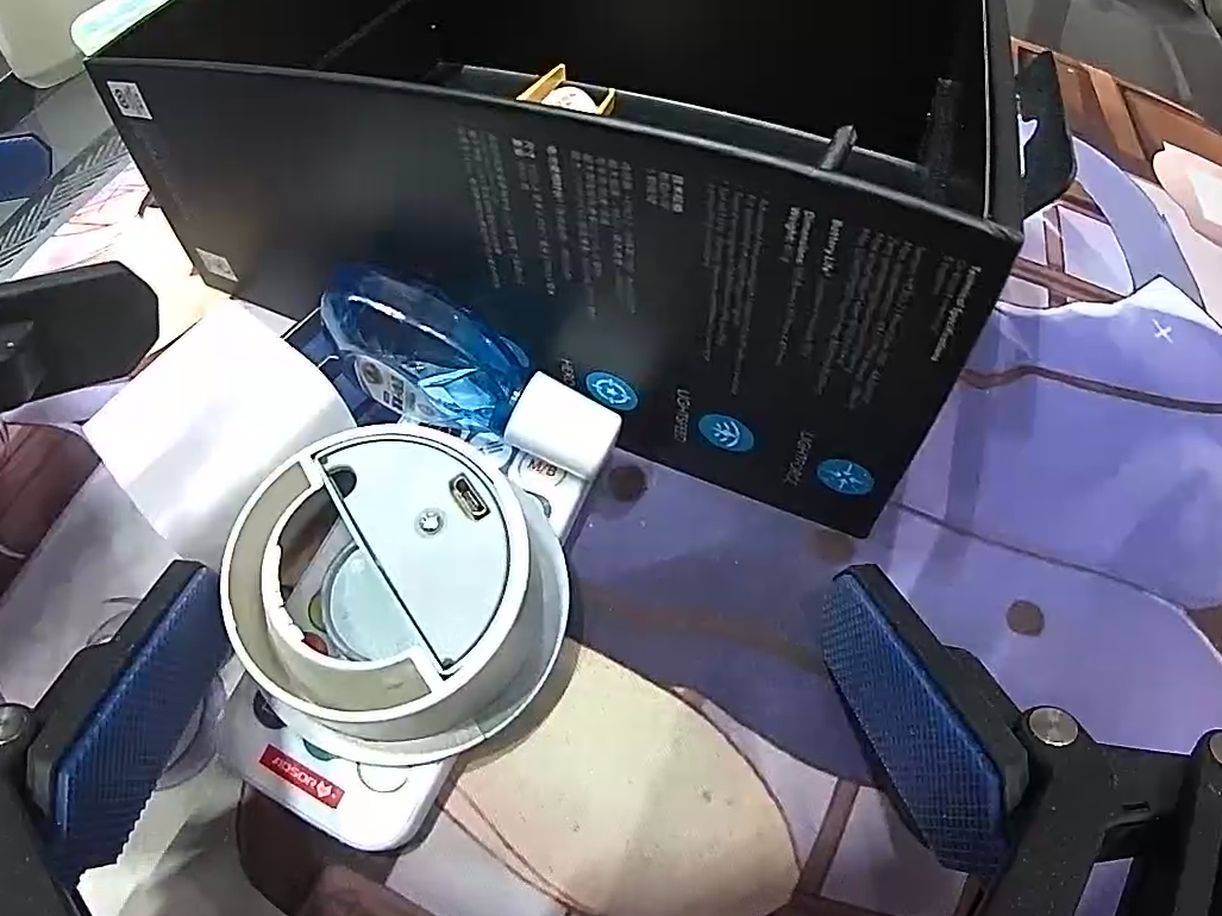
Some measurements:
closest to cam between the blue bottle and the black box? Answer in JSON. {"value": "black box"}
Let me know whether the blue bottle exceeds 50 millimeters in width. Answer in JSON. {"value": false}
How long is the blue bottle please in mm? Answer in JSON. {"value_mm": 40}
